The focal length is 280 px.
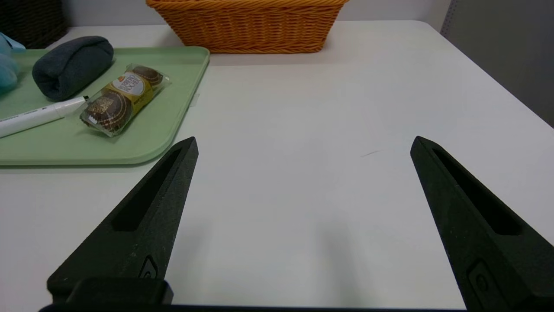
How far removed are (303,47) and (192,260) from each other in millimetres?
364

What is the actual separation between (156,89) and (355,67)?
274mm

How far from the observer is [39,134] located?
30.1 cm

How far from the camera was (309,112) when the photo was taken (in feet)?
1.067

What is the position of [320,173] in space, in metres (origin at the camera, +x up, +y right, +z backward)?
(-0.014, 0.036, -0.252)

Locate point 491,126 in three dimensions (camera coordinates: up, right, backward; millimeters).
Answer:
(34, 226, -297)

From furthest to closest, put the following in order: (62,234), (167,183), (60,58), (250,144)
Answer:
(60,58) > (250,144) > (62,234) > (167,183)

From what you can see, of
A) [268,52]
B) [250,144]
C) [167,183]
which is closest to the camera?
[167,183]

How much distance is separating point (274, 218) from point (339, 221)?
0.051m

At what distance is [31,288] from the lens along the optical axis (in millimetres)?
182

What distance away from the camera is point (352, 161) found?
0.263 meters

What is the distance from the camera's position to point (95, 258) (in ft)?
0.211

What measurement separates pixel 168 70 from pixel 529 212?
1.439ft

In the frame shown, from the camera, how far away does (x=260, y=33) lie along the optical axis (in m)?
0.421

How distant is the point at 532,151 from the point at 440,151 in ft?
0.802

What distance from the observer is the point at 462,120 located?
0.306 meters

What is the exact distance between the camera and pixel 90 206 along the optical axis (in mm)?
231

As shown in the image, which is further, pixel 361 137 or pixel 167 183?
pixel 361 137

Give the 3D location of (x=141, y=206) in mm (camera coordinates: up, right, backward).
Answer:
(-15, -41, -83)

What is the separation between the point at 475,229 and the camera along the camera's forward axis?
2.99 inches

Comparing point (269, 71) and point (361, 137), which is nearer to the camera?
point (361, 137)

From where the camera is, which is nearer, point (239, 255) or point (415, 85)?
point (239, 255)

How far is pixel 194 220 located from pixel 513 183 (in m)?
0.268
